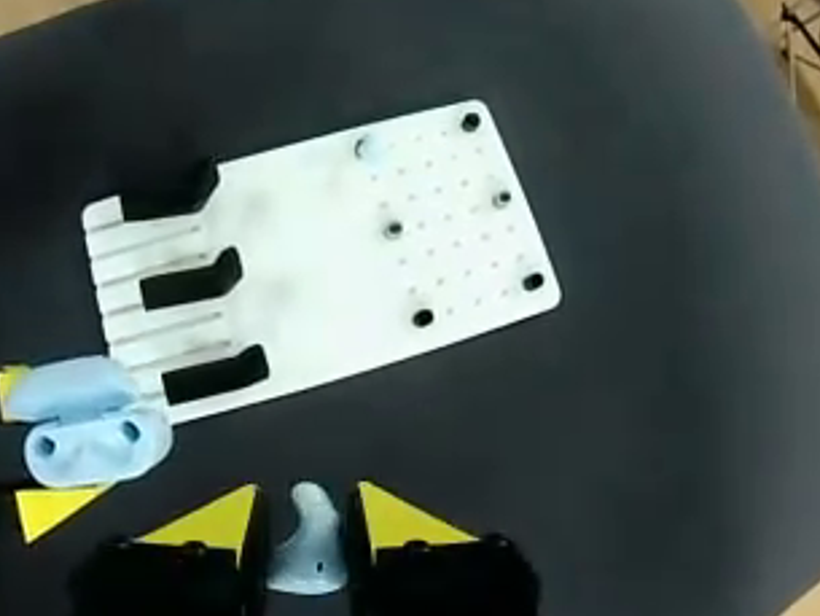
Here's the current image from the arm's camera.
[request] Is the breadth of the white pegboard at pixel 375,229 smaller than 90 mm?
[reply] No.
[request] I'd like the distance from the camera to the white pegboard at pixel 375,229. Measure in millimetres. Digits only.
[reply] 369
